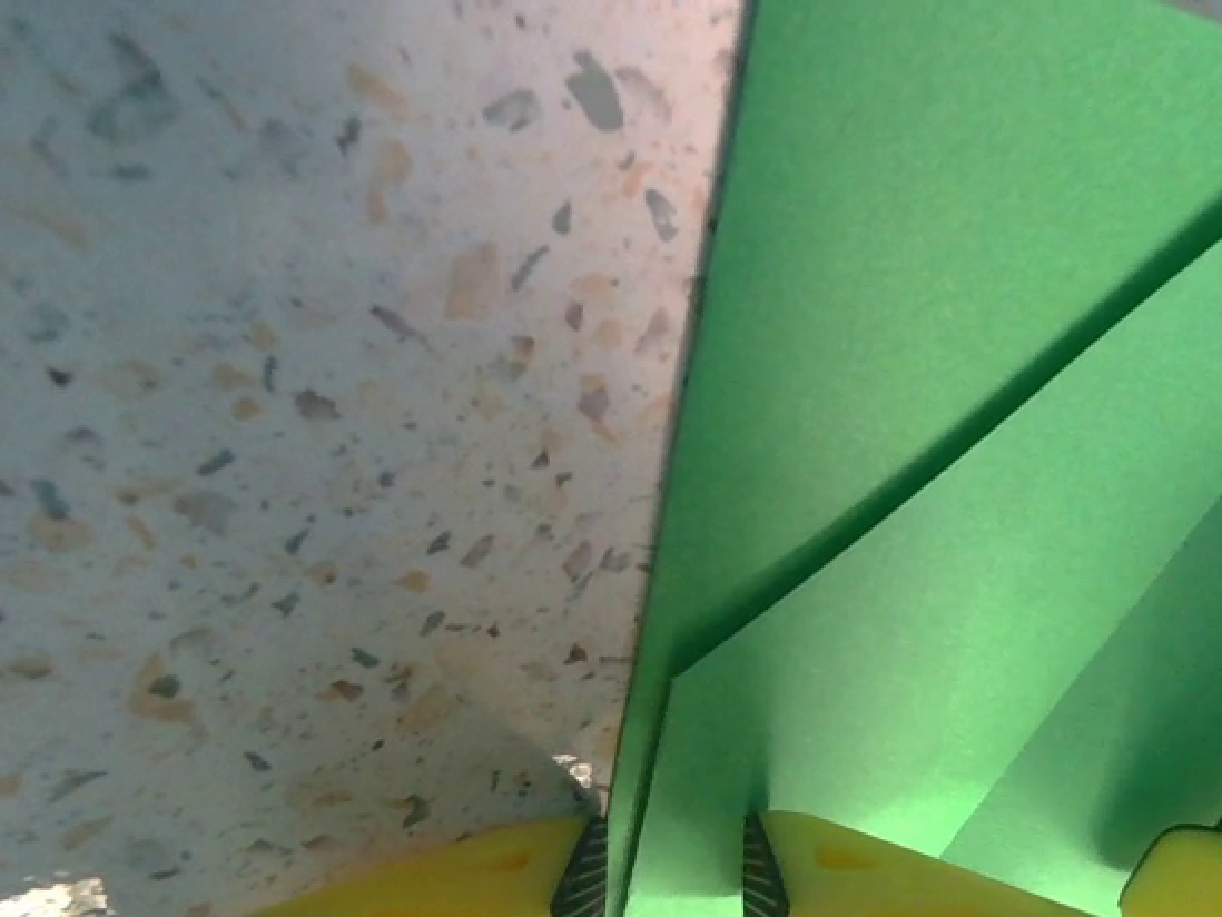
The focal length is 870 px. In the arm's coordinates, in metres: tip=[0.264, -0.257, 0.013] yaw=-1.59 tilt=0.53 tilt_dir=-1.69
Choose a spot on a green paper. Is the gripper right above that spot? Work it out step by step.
Green paper: at (878, 699)
Spot straight below the gripper: (668, 848)
Error right in the picture ≈ 0.023 m
Error up in the picture ≈ 0.015 m
Picture right, in the arm's axes = (cos(yaw), sin(yaw)) = (cos(-1.59), sin(-1.59)) = (-0.019, -1.000)
Picture up, in the arm's axes = (-sin(yaw), cos(yaw)) = (1.000, -0.019)
Move = error right × picture right + error up × picture up = 0.023 × (-0.019, -1.000) + 0.015 × (1.000, -0.019) = (0.015, -0.023) m
New position = tip + move = (0.264, -0.257) + (0.015, -0.023) = (0.279, -0.280) m
Distance to move = √(0.015² + (-0.023)²) = 0.027 m
Lined up (within 0.02 m)? 0.027 ≥ 0.02, so no
